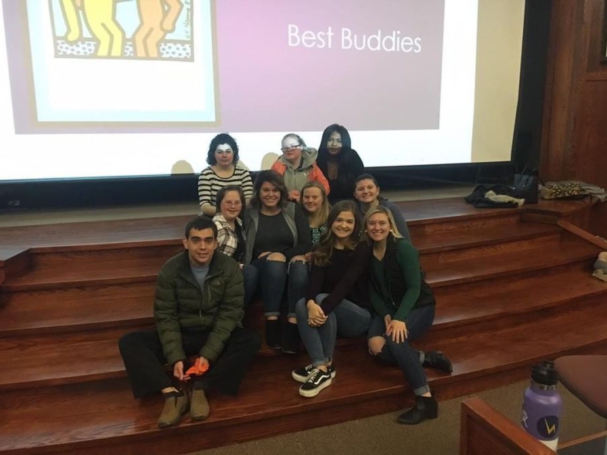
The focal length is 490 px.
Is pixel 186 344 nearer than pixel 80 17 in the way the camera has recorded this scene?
Yes

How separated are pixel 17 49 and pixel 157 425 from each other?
2559mm

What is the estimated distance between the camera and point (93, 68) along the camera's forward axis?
10.6 ft

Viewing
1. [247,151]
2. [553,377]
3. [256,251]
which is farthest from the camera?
[247,151]

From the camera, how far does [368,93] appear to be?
396 cm

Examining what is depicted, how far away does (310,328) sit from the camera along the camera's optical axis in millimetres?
2231

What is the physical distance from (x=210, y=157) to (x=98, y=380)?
139 cm

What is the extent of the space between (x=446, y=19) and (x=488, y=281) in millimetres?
2337

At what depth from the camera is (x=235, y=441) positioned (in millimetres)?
2027

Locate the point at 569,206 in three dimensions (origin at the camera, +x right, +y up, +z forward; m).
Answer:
(2.07, 0.16, 3.83)

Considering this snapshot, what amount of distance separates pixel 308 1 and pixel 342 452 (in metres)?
3.10

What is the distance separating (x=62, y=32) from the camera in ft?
10.3

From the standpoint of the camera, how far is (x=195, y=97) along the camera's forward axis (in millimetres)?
3486

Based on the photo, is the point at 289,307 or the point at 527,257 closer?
the point at 289,307

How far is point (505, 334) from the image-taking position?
272 centimetres

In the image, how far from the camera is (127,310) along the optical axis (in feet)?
8.07

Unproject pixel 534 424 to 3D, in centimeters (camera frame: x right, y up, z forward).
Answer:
(75, -63, 158)

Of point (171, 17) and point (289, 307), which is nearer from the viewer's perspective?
point (289, 307)

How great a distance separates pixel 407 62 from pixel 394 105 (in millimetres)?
363

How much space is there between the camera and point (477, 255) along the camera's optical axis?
331 cm

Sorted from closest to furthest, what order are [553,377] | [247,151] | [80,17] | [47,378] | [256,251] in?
1. [553,377]
2. [47,378]
3. [256,251]
4. [80,17]
5. [247,151]

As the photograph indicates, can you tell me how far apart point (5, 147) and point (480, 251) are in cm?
322

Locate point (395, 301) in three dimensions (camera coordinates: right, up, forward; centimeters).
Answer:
(44, -35, 235)
